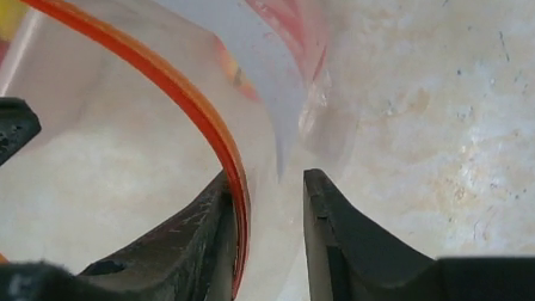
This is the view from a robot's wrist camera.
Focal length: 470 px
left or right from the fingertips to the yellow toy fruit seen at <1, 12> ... left
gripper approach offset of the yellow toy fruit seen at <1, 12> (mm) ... 184
